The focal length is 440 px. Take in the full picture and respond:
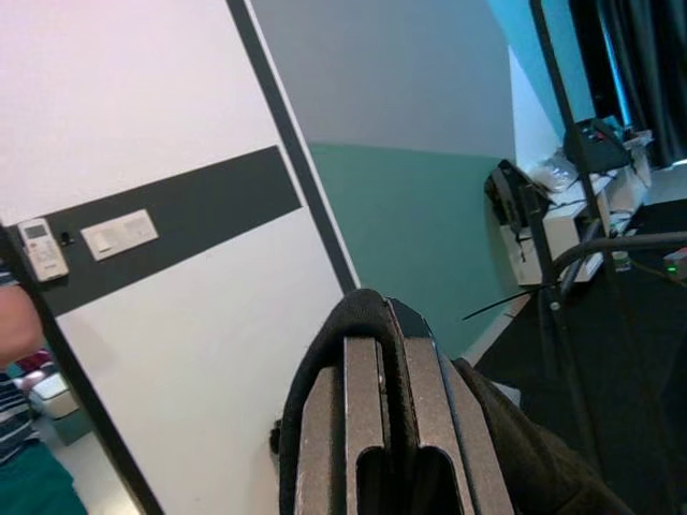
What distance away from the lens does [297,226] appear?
1.397 metres

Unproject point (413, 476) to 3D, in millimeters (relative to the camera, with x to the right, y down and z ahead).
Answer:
(11, 36, 69)

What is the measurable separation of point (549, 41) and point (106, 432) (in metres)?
1.267

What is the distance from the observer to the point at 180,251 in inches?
45.09

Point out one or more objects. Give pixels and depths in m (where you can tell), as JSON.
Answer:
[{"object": "teal wall", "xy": [429, 216]}, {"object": "wall switch", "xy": [118, 234], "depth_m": 1.050}]

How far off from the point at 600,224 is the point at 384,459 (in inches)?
38.52

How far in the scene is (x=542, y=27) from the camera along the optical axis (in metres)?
0.836

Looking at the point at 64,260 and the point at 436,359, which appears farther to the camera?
the point at 64,260

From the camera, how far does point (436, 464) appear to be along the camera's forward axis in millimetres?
69

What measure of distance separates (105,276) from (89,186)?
0.706ft

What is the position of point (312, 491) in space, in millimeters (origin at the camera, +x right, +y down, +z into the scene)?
(-4, 36, 65)

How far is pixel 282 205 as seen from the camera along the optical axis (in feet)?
4.476

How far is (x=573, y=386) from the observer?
715 millimetres

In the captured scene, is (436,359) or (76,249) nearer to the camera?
(436,359)

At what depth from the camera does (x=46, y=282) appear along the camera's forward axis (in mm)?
953

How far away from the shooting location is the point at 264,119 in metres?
1.342

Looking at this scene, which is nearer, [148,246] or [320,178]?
[148,246]

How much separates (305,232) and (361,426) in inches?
53.30
